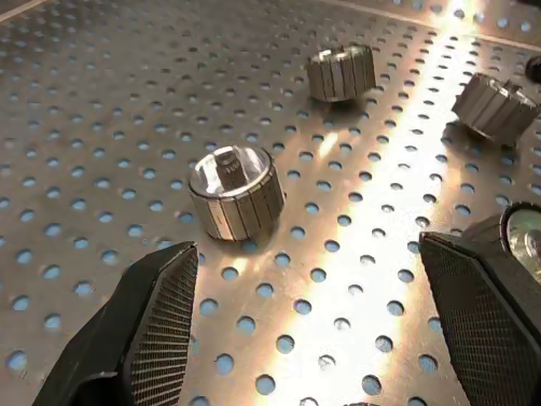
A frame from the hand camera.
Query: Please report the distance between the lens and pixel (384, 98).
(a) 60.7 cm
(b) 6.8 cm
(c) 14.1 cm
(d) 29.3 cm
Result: (d) 29.3 cm
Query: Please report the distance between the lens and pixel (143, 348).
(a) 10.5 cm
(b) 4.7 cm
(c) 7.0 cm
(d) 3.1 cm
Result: (c) 7.0 cm
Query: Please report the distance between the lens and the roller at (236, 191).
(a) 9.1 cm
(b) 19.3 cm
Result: (b) 19.3 cm
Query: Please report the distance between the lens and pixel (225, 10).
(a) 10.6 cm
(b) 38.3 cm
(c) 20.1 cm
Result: (b) 38.3 cm
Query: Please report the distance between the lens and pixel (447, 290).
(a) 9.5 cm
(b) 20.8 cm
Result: (a) 9.5 cm
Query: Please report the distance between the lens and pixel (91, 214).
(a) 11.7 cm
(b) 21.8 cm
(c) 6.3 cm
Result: (b) 21.8 cm
